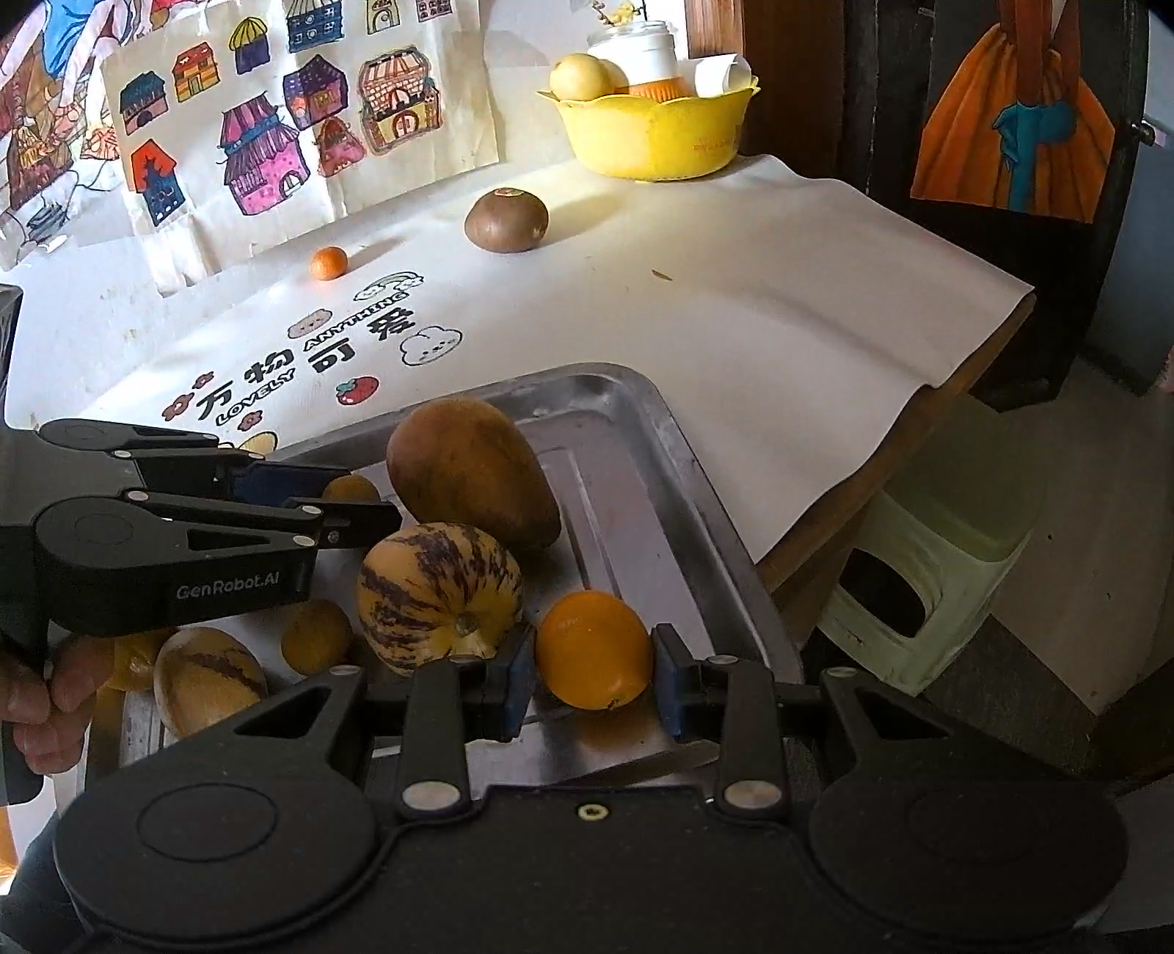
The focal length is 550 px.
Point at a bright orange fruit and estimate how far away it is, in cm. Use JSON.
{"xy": [593, 647], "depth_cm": 12.8}
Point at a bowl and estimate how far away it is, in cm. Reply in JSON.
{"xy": [625, 137], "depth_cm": 40.6}
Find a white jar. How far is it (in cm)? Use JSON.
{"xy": [637, 54], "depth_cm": 36.6}
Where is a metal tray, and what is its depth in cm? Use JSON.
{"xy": [650, 534], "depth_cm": 20.6}
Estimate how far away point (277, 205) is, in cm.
38.8
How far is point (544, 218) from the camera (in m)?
0.369
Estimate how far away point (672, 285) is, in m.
0.332
